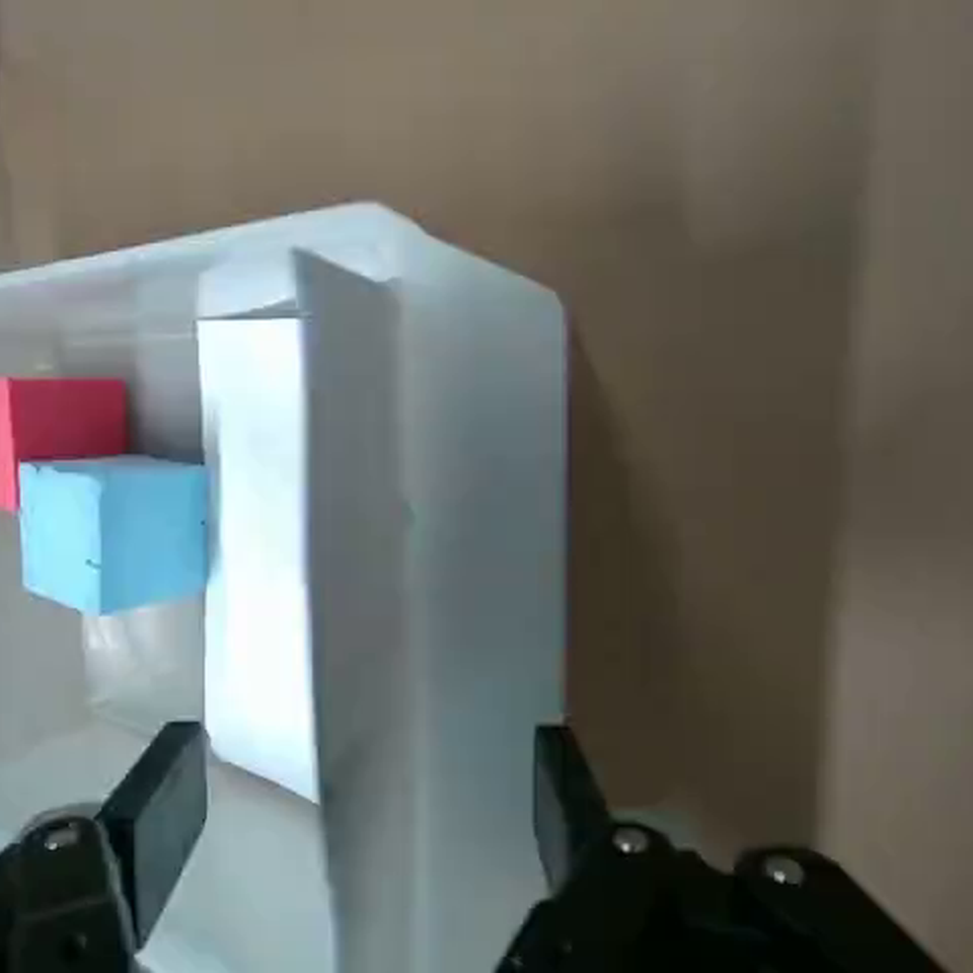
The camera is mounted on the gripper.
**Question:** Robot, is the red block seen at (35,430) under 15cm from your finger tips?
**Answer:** Nope.

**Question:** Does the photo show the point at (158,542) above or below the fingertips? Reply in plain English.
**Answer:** In the photo, the point at (158,542) is above the fingertips.

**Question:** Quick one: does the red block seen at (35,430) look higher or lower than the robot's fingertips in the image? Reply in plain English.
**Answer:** The red block seen at (35,430) is higher in the image.

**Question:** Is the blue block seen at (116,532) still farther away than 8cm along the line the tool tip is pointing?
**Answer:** Yep.

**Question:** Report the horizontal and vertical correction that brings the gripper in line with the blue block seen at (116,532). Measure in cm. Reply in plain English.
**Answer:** 12.1cm left and 1.3cm up should do it.

